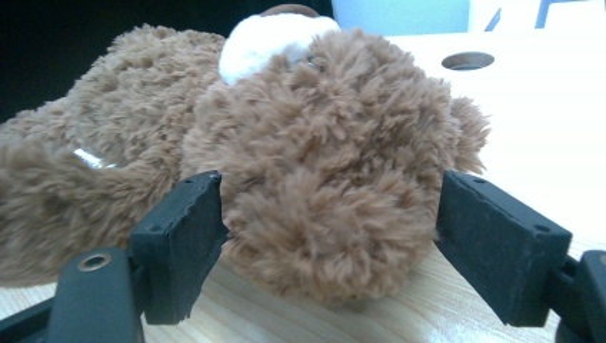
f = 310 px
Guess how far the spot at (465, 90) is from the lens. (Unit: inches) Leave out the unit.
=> 11.2
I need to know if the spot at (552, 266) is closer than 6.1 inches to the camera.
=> Yes.
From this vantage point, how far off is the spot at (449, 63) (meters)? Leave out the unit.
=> 0.336
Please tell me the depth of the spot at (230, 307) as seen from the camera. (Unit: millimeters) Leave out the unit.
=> 167
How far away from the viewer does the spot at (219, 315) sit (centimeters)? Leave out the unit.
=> 16.5
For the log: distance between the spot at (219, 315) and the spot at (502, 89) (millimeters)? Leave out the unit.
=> 287
